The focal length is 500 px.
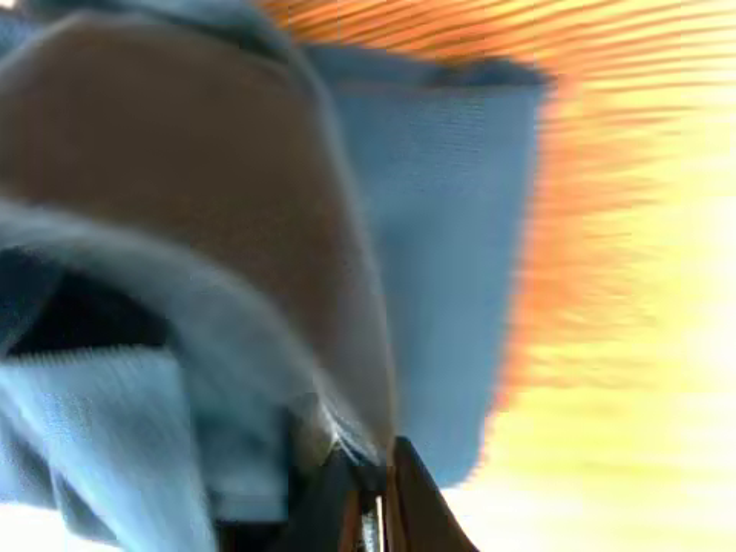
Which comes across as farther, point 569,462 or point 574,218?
point 569,462

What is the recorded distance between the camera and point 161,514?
5.24 inches

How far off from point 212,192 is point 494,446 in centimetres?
14.7

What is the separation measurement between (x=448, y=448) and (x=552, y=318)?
0.07 m

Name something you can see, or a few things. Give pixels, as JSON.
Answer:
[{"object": "blue fabric", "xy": [174, 230]}]

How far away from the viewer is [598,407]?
6.72 inches

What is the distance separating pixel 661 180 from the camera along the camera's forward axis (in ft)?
0.43

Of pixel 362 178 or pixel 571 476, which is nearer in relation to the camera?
pixel 362 178

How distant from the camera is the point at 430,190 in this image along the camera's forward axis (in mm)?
145

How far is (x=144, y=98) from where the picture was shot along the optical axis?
0.11 m

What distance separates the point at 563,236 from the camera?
0.484 ft

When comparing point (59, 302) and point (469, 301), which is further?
point (469, 301)

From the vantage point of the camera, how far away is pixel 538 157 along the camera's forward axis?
0.14 m

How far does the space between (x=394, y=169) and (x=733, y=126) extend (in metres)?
0.09

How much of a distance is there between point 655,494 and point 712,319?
7.7 cm

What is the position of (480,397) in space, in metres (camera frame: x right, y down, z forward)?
(0.041, 0.045, 0.181)

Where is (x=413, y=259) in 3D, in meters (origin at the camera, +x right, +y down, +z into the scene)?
(0.014, -0.005, 0.154)

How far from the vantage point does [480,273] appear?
0.16 metres
